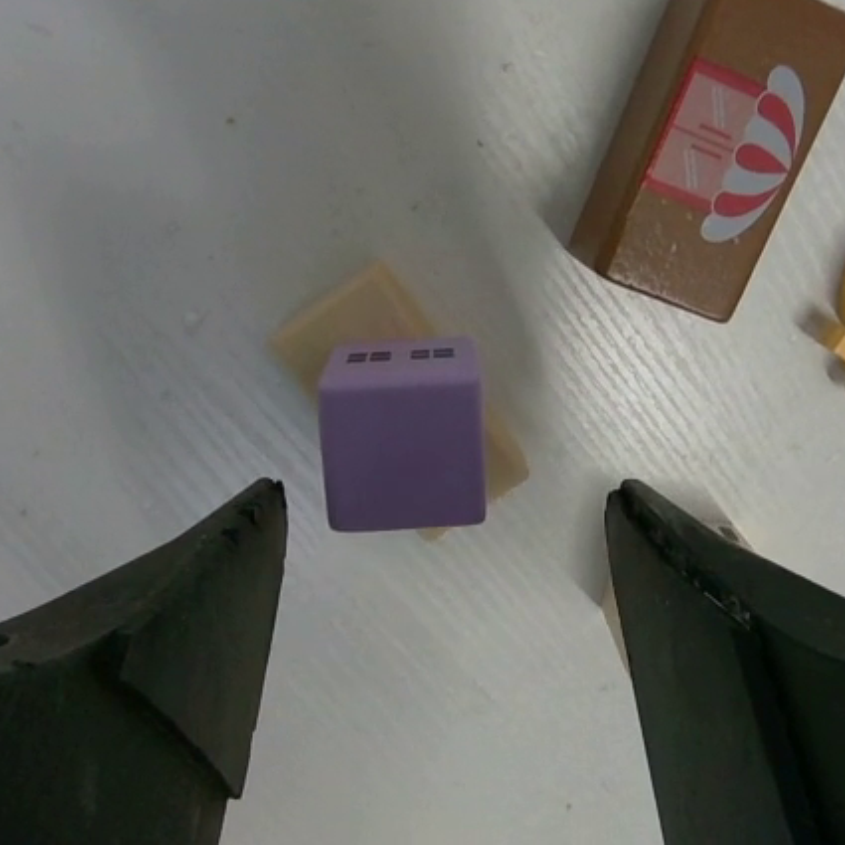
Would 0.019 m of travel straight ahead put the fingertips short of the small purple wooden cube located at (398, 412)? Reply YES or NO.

NO

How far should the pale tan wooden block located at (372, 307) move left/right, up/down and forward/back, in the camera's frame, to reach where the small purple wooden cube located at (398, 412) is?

0.007 m to the right, then 0.021 m down, then 0.023 m back

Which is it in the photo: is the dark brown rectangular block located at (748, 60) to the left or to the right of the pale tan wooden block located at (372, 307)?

Right

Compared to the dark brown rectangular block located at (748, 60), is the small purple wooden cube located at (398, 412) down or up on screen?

Down

